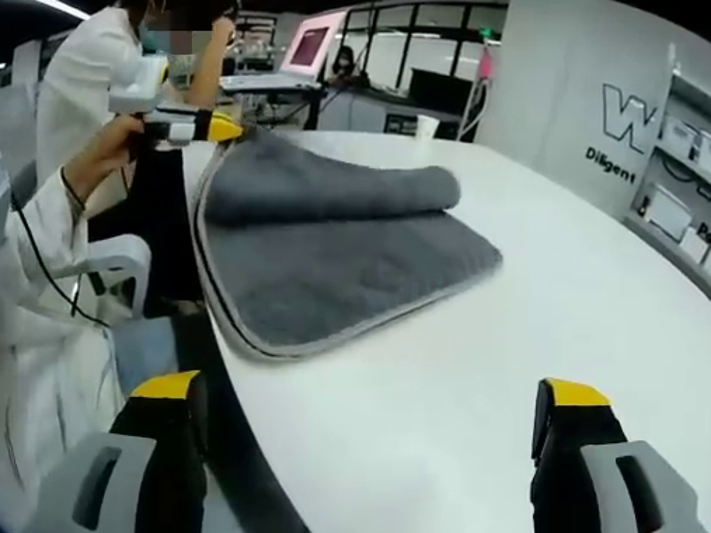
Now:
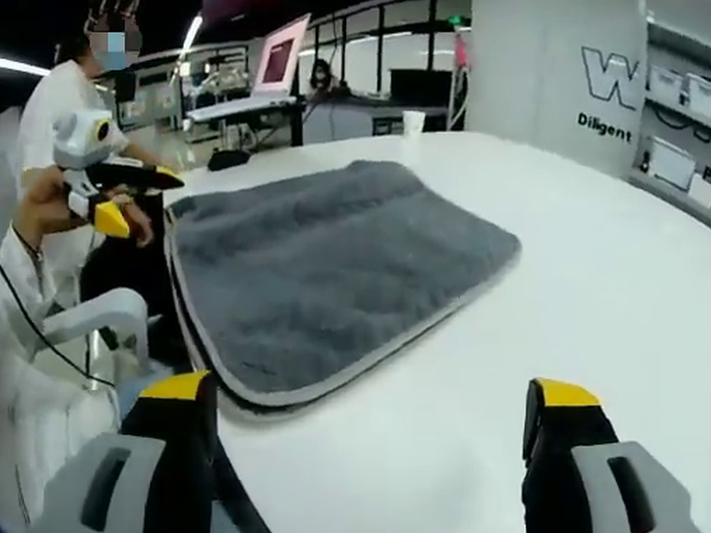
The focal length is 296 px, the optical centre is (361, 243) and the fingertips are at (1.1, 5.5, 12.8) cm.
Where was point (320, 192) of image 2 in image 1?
[332, 176]
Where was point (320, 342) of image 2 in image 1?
[322, 306]
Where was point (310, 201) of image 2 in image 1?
[326, 183]
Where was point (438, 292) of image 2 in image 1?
[425, 282]
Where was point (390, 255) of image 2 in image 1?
[388, 243]
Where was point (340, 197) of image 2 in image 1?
[349, 184]
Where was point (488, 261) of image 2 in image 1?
[470, 265]
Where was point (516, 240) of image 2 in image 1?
[498, 253]
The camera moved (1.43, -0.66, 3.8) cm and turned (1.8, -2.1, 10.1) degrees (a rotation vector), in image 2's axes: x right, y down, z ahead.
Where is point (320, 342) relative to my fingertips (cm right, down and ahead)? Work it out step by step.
In image 1: (322, 306)
Lens distortion: small
Corrected for the turn = (322, 306) rotated by (-1.8, 2.1, -10.1) degrees = (345, 320)
Shift in x = 345 - 320 = 25 px
Pixels from centre = 345 - 361 = -16 px
Depth = (focal length · move right - pixels from centre · move ahead) / shift = (296 · 1.43 - (-16) · 3.8) / 25 = (423.28 - (-60.8)) / 25 = 484.08 / 25 = 19.4 cm
Right of the camera ≈ -2.8 cm
Down from the camera ≈ 6.8 cm
Offset = (right, down, depth) - fingertips = (-2.8, 6.8, 19.4) - (1.1, 5.5, 12.8) = (-3.9, 1.3, 6.6) cm
If I closed now, would that point be between the fingertips? no
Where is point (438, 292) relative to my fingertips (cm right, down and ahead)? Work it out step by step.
In image 1: (425, 282)
Lens distortion: too large to triangulate
Depth ≈ 23.5 cm
Right of the camera ≈ 6.3 cm
Down from the camera ≈ 4.0 cm
Offset = (right, down, depth) - fingertips = (6.3, 4.0, 23.5) - (1.1, 5.5, 12.8) = (5.2, -1.5, 10.7) cm
If I closed now, would that point be between the fingertips? no
